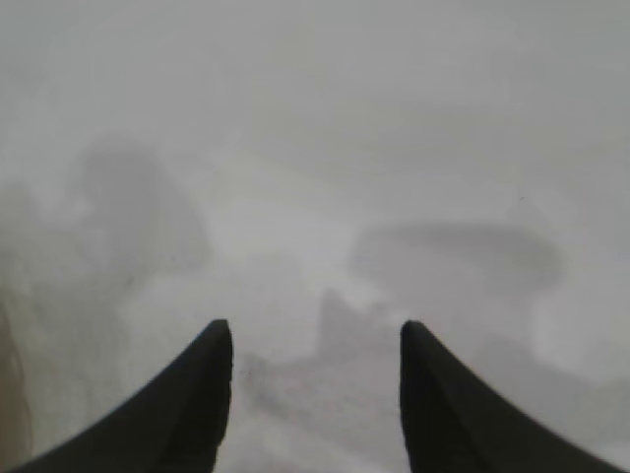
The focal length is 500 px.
camera depth of pixel x=467, y=188 ... 9 inches
pixel x=276, y=419 depth estimate ... 9 inches
depth reading for pixel x=272, y=113 ... 10 inches
depth to pixel x=533, y=176 ... 8 inches
pixel x=332, y=304 depth ... 9 inches
